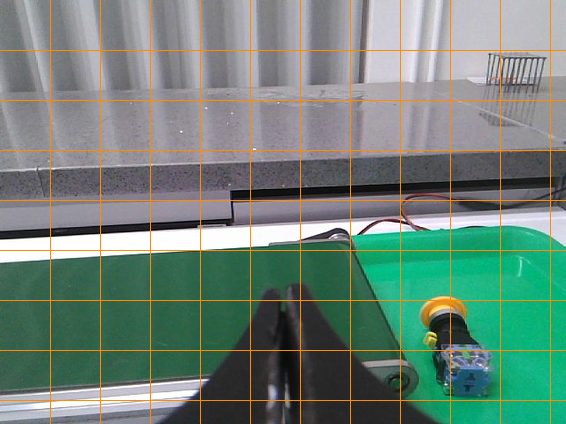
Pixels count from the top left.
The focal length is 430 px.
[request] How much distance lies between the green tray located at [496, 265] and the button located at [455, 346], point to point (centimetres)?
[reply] 19.2 cm
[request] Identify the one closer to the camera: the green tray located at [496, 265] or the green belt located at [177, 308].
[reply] the green belt
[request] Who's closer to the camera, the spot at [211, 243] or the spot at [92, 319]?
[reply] the spot at [92, 319]
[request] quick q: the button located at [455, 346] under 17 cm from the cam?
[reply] no
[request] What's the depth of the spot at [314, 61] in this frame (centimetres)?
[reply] 110.0 cm
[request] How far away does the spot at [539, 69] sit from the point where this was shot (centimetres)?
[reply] 108.3 cm
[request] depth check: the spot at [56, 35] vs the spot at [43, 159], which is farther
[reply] the spot at [56, 35]
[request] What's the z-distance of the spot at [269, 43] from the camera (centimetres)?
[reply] 106.5 cm
